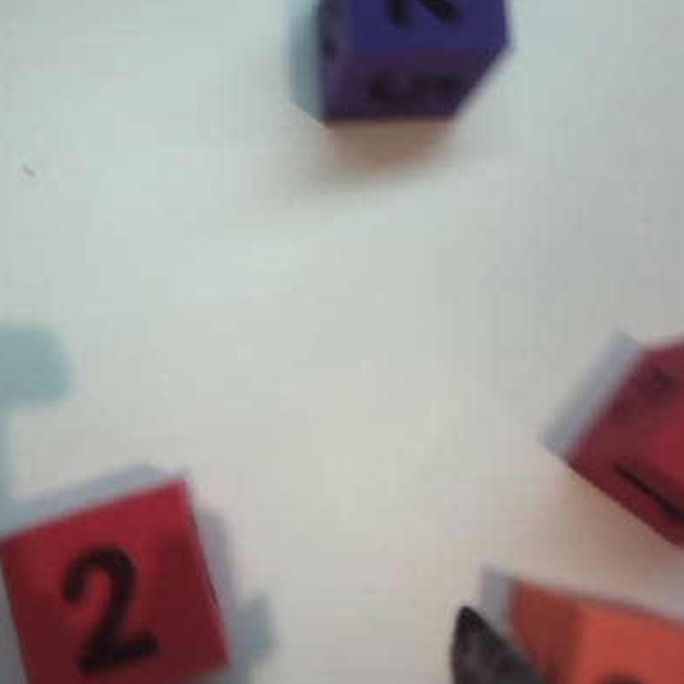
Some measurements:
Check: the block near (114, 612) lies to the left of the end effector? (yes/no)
yes
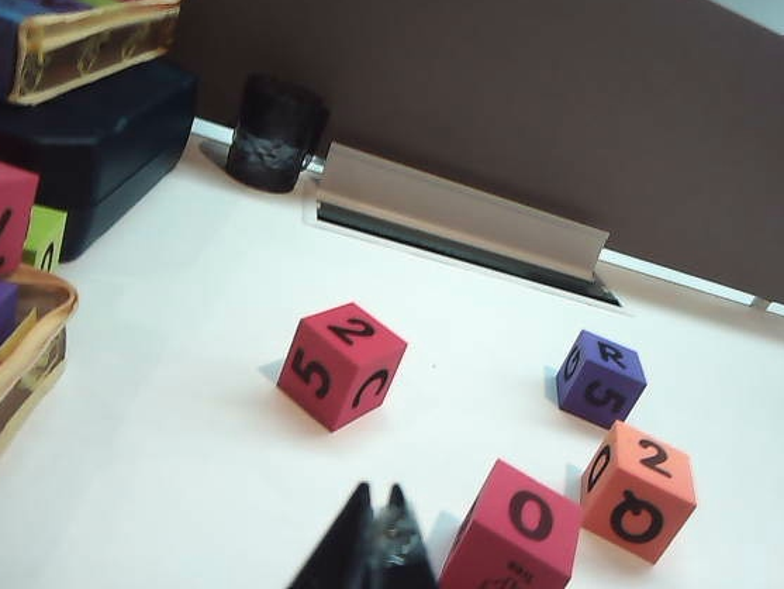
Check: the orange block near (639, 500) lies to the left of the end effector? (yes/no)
no
